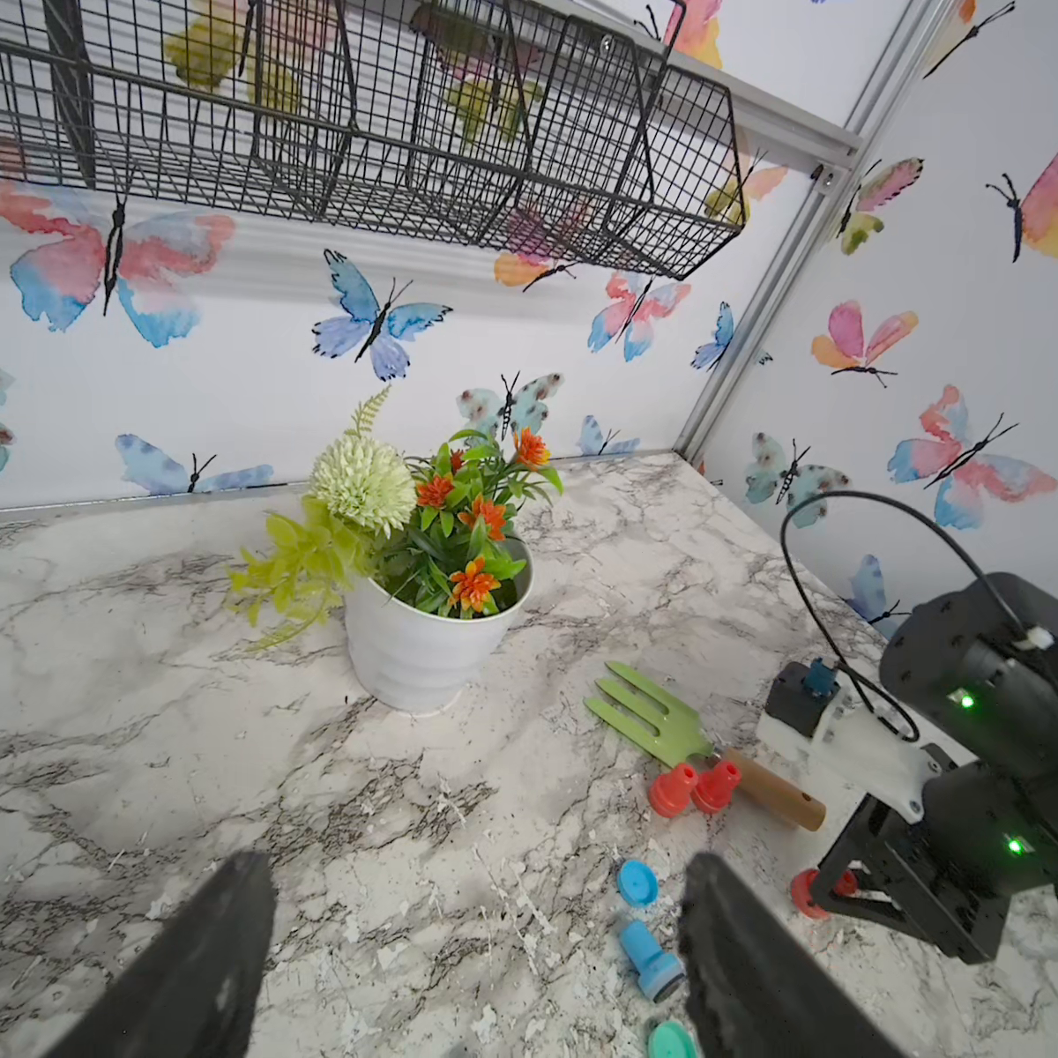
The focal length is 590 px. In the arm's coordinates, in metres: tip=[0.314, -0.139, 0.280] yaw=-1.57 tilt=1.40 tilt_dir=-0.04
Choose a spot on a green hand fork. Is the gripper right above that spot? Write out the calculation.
Green hand fork: pixel (658, 725)
Spot straight below the gripper: below the picture
Gap right in the picture ≈ 0.236 m
Gap up in the picture ≈ 0.261 m
Picture right, in the arm's axes = (cos(yaw), sin(yaw)) = (cos(-1.57), sin(-1.57)) = (0.001, -1.000)
Picture up, in the arm's axes = (-sin(yaw), cos(yaw)) = (1.000, 0.001)
Move = gap right × picture right + gap up × picture up = 0.236 × (0.001, -1.000) + 0.261 × (1.000, 0.001) = (0.261, -0.236) m
Goal = tip + move = (0.314, -0.139) + (0.261, -0.236) = (0.575, -0.375) m
Distance to move = √(0.261² + (-0.236)²) = 0.352 m
Lined up (within 0.02 m)? 0.352 ≥ 0.02, so no
